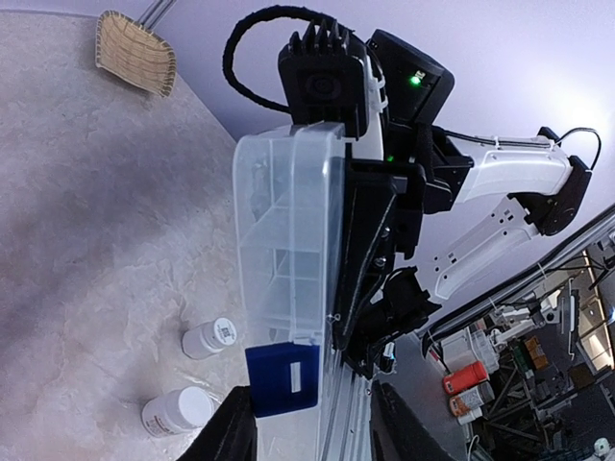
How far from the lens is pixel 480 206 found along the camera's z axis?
670 millimetres

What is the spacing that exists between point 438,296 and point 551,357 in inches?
150.80

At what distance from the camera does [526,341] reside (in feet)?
10.992

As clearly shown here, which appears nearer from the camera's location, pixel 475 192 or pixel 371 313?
pixel 475 192

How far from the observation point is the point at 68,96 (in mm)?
322

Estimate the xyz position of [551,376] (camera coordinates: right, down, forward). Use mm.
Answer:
(2690, 1620, 2855)

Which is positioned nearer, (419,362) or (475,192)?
(475,192)

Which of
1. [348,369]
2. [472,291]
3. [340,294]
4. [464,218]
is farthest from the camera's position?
[472,291]

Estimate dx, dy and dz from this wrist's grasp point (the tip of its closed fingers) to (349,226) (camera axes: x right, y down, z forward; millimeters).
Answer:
(17, -53, 61)

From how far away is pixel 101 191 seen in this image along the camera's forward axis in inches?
11.97

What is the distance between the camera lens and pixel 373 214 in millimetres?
159

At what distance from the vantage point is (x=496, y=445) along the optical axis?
2.706m

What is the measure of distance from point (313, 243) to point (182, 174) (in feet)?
1.329

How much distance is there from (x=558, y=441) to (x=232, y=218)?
375.5cm

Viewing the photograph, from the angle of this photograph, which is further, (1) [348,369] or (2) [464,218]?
(2) [464,218]

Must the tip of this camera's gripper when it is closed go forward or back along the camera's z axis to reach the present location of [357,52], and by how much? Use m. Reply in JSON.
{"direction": "forward", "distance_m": 0.024}

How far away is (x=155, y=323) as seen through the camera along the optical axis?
0.909ft

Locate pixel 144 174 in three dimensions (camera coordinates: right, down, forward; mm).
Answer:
(-198, -69, 374)

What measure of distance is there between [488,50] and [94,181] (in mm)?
695

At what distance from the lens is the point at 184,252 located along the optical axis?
1.180 ft

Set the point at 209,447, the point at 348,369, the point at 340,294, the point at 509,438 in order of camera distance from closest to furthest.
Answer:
the point at 209,447
the point at 340,294
the point at 348,369
the point at 509,438

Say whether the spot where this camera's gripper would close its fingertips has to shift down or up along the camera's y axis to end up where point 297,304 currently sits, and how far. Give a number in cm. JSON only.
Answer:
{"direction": "up", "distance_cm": 3.2}

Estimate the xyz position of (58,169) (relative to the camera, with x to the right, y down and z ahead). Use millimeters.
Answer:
(-247, -61, 269)

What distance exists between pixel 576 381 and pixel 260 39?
4.024 metres

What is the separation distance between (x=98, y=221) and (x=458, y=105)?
638 millimetres

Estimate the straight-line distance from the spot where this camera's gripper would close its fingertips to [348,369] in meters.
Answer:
0.424

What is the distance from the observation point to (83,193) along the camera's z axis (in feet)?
0.928
